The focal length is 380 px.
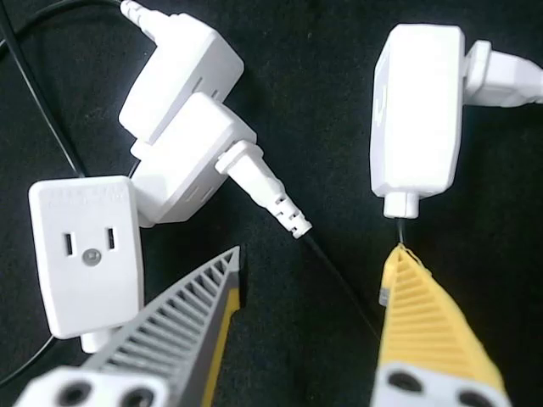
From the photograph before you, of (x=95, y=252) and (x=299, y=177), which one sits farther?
(x=299, y=177)

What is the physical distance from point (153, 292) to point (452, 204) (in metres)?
0.120

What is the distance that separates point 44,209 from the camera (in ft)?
0.378

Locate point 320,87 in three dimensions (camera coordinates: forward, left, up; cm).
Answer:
(15.0, -2.2, 4.3)

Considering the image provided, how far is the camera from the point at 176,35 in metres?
0.141

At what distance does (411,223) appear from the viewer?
13.3 cm

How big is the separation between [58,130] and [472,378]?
194 mm

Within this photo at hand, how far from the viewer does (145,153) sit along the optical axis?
5.60 inches

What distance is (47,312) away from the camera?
0.116 m

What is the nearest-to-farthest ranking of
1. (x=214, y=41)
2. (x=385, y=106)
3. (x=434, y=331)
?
(x=434, y=331) < (x=385, y=106) < (x=214, y=41)

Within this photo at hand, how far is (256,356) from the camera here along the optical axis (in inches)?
5.65

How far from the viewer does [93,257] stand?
12.0cm

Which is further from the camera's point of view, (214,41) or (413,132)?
(214,41)

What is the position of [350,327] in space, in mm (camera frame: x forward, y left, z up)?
(134, -31, -45)

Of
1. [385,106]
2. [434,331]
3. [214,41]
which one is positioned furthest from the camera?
[214,41]

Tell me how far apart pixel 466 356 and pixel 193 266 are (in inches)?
4.11

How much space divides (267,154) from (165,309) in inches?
3.07

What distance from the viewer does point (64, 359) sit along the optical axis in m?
0.170

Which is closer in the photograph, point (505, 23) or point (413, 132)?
point (413, 132)

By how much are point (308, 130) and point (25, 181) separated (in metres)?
0.144

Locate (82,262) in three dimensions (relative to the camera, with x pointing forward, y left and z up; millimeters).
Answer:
(119, 55, -20)

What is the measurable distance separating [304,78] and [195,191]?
6.2 centimetres

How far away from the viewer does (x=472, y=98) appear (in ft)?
0.382
